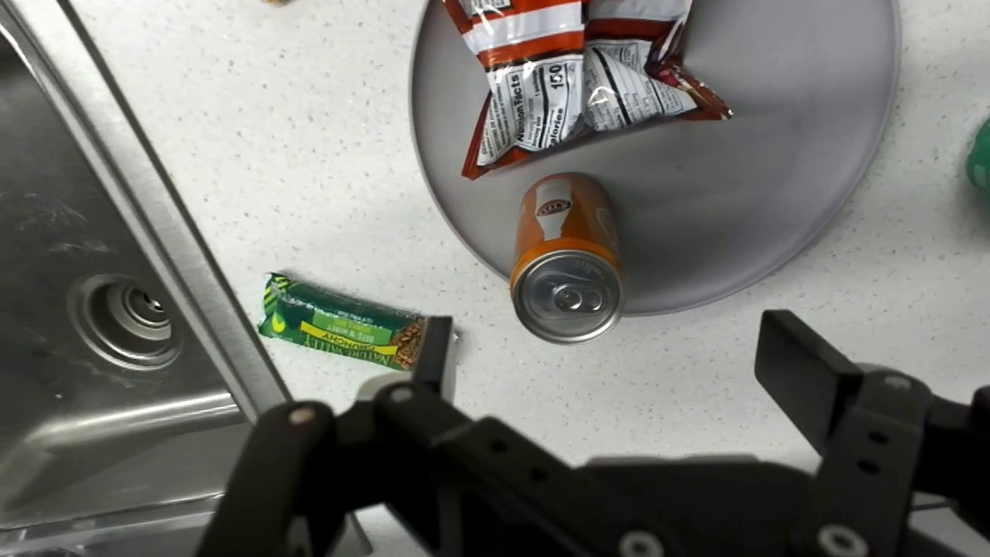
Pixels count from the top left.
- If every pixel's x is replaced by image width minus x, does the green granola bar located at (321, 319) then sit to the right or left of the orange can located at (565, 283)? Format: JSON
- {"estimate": "right"}
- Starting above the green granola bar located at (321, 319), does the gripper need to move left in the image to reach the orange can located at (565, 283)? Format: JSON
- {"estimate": "no"}
